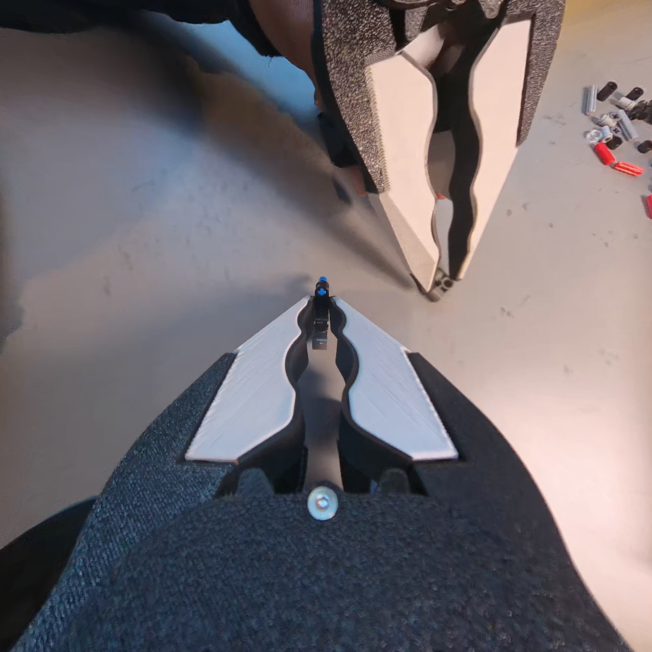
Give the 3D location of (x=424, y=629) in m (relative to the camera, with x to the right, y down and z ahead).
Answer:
(0.014, 0.042, 0.038)

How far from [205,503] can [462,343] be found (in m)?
0.150

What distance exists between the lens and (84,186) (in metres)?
0.178

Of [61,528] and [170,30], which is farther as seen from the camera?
[170,30]

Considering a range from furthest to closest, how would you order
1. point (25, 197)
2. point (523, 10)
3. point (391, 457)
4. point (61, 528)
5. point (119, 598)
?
point (25, 197) → point (61, 528) → point (523, 10) → point (391, 457) → point (119, 598)

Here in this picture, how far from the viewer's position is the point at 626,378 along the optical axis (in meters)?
0.155

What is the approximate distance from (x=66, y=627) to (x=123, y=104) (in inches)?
10.74

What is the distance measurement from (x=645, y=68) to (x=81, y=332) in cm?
42.8

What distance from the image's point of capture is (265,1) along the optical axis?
126 millimetres

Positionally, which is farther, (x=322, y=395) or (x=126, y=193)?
(x=126, y=193)

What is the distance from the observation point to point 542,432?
0.487 ft

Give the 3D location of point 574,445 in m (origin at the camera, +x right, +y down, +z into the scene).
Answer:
(0.134, 0.064, 0.147)

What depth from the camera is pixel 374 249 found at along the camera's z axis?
0.563ft

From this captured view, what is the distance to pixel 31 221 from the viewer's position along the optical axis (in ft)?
0.567

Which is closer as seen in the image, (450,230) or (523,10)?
(523,10)

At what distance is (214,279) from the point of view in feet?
0.545

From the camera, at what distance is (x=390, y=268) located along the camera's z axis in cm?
16.9

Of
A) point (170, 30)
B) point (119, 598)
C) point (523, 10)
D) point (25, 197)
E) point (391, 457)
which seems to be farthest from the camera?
point (170, 30)

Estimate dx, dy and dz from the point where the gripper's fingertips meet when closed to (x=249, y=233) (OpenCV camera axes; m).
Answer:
(-0.048, -0.044, 0.020)

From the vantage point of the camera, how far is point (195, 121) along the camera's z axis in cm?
19.1

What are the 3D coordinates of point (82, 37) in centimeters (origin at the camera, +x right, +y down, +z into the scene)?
(-18.3, -21.6, 20.5)

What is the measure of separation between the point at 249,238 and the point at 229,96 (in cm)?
11.3

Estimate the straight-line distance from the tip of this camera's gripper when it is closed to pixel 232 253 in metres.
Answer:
0.068

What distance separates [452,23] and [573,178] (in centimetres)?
14.1

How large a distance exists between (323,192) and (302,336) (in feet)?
0.392

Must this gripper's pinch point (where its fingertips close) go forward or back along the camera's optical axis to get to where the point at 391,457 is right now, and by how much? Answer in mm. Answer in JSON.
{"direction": "back", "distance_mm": 88}

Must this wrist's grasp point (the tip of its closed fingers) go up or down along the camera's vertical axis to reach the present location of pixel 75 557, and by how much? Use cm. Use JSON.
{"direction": "down", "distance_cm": 5.5}
